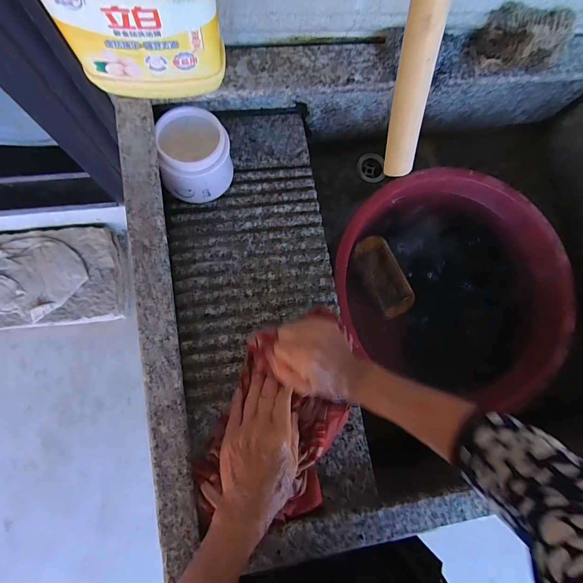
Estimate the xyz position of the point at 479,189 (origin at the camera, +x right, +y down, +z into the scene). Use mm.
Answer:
(297, -161, 544)

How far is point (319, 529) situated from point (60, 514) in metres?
1.02

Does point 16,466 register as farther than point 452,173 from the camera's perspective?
Yes

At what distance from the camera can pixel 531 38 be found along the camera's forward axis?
0.42 metres

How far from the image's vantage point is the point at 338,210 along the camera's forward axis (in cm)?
62.1

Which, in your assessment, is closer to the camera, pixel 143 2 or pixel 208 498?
pixel 143 2

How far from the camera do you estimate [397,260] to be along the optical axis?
1.804 feet

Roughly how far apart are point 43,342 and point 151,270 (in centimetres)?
91.9

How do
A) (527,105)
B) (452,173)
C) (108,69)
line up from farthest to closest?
(527,105) → (452,173) → (108,69)

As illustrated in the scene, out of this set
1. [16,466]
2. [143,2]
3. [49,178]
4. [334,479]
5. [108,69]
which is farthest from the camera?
[16,466]

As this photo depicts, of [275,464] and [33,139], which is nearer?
[275,464]

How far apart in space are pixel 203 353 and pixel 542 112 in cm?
74.6

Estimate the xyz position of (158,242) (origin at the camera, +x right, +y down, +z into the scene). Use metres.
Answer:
(-0.149, -0.055, 0.372)

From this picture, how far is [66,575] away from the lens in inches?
37.89

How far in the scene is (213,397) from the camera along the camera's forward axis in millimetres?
408

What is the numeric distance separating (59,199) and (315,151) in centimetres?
69.1

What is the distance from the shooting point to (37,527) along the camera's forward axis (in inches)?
38.33

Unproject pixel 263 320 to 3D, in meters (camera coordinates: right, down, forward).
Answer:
(-0.038, 0.038, 0.442)

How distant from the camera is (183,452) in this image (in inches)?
13.88

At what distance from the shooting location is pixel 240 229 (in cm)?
47.1

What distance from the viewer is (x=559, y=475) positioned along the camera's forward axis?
0.852 feet

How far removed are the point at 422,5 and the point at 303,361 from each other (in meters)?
0.30

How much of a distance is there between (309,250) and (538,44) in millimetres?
380
